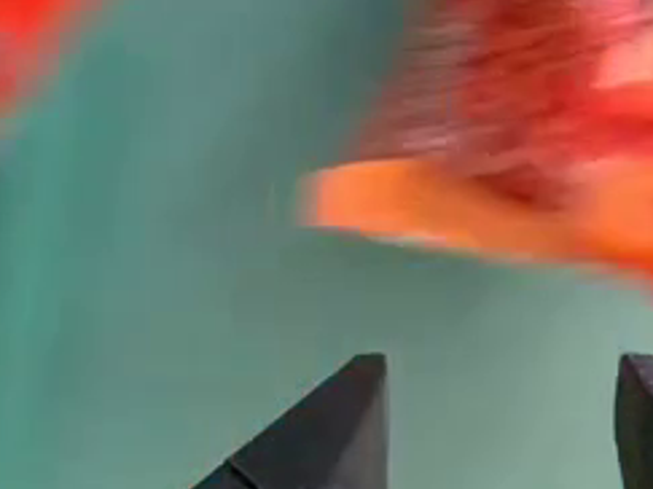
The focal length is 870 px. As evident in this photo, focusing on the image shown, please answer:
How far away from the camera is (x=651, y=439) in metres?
0.091

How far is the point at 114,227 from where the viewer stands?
0.688 ft

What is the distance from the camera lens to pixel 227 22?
0.717 feet

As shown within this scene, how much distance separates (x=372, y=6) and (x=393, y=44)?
11 millimetres

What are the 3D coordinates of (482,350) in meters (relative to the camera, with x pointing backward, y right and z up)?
(-0.219, 0.040, -0.027)

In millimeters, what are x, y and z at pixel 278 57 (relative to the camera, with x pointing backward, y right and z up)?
(-220, -11, 46)

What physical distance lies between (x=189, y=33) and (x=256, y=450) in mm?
156

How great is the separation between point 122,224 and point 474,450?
0.101 meters

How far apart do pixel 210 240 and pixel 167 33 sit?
5.1 cm

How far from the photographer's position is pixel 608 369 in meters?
0.223

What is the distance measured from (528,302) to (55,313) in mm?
113

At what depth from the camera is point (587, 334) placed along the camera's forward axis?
0.223 meters

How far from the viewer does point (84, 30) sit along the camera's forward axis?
214 mm

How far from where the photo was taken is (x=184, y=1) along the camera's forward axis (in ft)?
0.715

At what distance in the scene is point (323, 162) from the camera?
21.8 centimetres

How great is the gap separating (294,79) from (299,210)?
33 millimetres

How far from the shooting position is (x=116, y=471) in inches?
8.04

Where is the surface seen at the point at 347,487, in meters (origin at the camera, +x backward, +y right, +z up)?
(-0.073, 0.002, -0.020)
